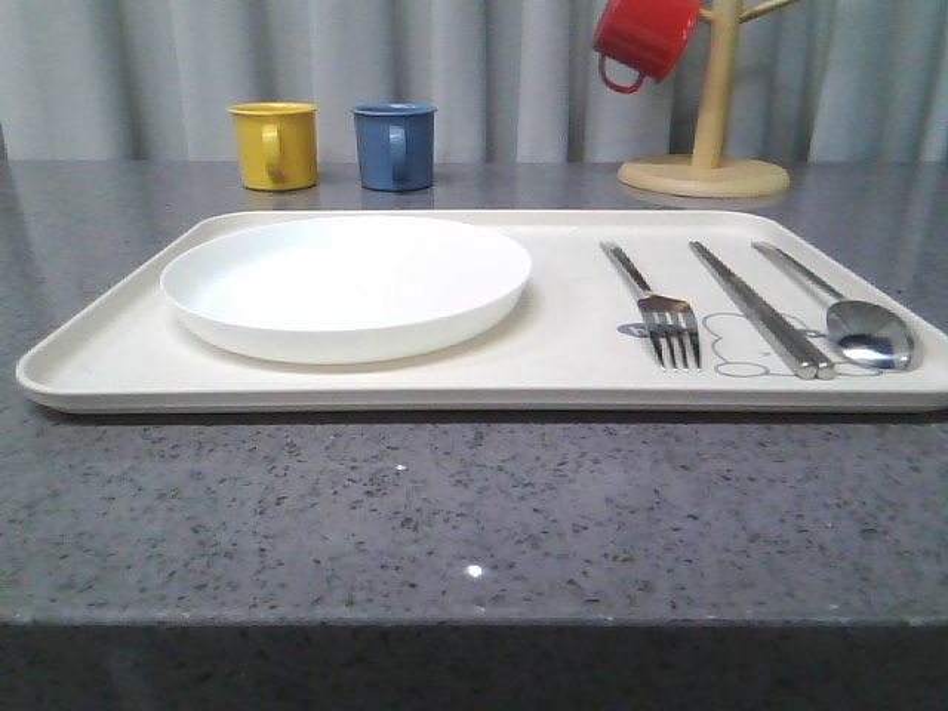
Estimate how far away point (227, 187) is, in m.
0.784
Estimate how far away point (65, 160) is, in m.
0.773
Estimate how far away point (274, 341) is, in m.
0.293
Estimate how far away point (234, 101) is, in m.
0.752
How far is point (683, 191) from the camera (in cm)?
62.0
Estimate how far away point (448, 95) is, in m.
0.743
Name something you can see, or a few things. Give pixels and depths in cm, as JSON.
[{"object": "white round plate", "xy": [239, 280], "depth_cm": 40.8}, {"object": "red mug", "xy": [649, 36], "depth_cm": 60.5}, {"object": "yellow mug", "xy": [276, 139], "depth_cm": 60.6}, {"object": "wooden mug tree stand", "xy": [705, 175], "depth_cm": 66.2}, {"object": "blue mug", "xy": [396, 138], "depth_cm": 60.5}]
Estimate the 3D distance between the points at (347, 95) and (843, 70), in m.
0.504
